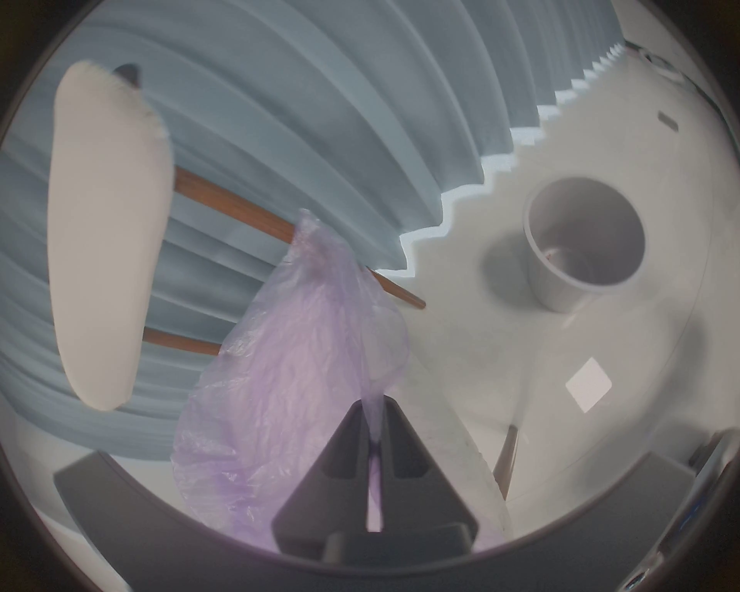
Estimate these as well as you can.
Q: Which one is closer to the lens, the spot at pixel column 304, row 186 or the spot at pixel column 192, row 285, in this image?
A: Of the spot at pixel column 192, row 285 and the spot at pixel column 304, row 186, the one nearer the lens is the spot at pixel column 304, row 186.
Q: Which one is closer to the lens, the spot at pixel column 490, row 162 or the spot at pixel column 483, row 379, in this image?
A: Of the spot at pixel column 483, row 379 and the spot at pixel column 490, row 162, the one nearer the lens is the spot at pixel column 483, row 379.
Q: Quick one: depth of the spot at pixel column 367, row 160?
A: The depth of the spot at pixel column 367, row 160 is 16.4 in.
Q: How far does the spot at pixel column 362, row 153 lie from the point of view of this shot?
A: Measured from the camera, the spot at pixel column 362, row 153 is 15.7 in away.
